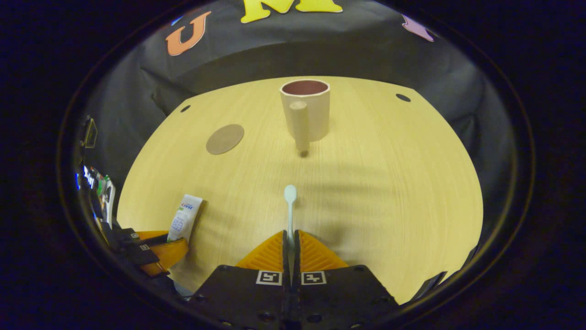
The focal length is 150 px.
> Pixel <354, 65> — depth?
37.4 cm
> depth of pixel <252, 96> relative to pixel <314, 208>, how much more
20.9 cm
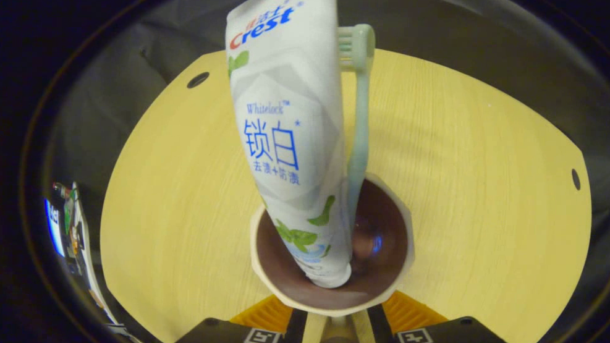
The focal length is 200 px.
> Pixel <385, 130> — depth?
22.8 cm
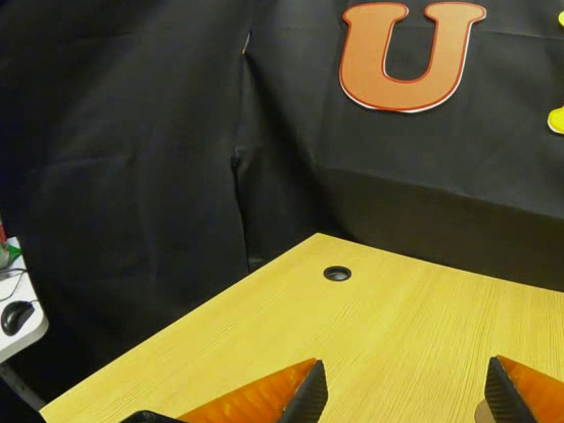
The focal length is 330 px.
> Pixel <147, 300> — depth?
80.8 cm
